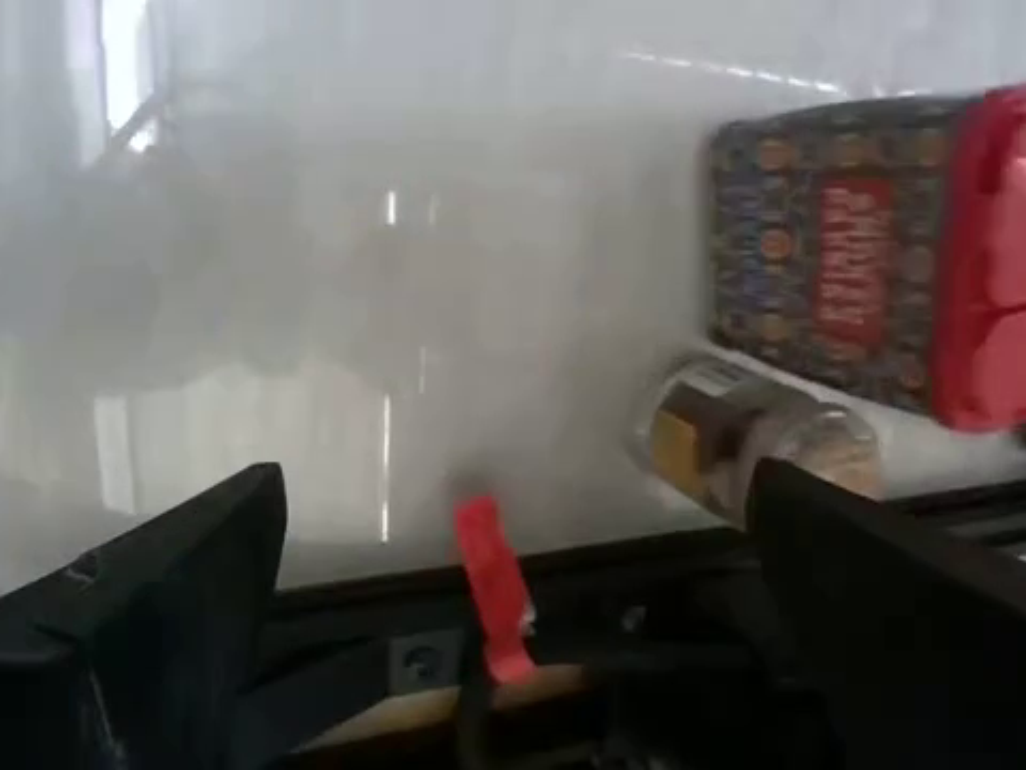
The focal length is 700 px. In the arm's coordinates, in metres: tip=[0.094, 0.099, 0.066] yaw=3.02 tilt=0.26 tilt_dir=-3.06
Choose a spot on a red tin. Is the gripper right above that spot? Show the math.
Red tin: at (918, 236)
Spot straight below the gripper: (427, 363)
Error right in the picture ≈ 0.087 m
Error up in the picture ≈ 0.037 m
Picture right, in the arm's axes = (cos(yaw), sin(yaw)) = (cos(3.02), sin(3.02)) = (-0.993, 0.121)
Picture up, in the arm's axes = (-sin(yaw), cos(yaw)) = (-0.121, -0.993)
Move = error right * picture right + error up * picture up = 0.087 * (-0.993, 0.121) + 0.037 * (-0.121, -0.993) = (-0.091, -0.026) m
New position = tip + move = (0.094, 0.099) + (-0.091, -0.026) = (0.003, 0.073) m
Distance to move = sqrt((-0.091)^2 + (-0.026)^2) = 0.095 m
Lined up (within 0.02 m)? 0.095 >= 0.02, so no
